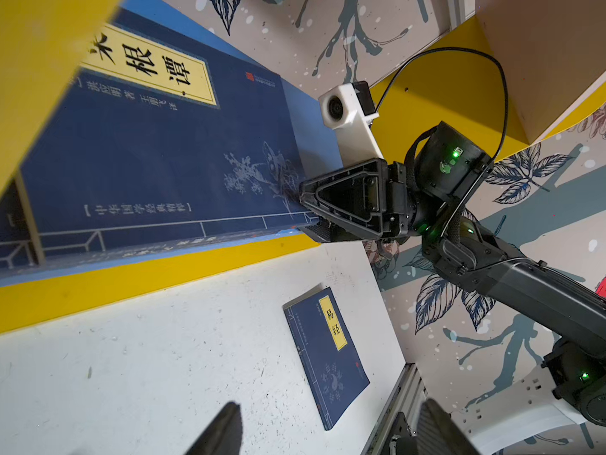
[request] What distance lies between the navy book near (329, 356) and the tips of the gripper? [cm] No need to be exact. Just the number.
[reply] 41
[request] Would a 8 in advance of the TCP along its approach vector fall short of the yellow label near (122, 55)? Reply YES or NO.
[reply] NO
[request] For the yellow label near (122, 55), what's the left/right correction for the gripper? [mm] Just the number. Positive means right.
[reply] -111
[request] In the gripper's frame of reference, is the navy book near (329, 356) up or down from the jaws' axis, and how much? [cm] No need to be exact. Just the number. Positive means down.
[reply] 29
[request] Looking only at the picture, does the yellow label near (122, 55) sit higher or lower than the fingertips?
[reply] higher
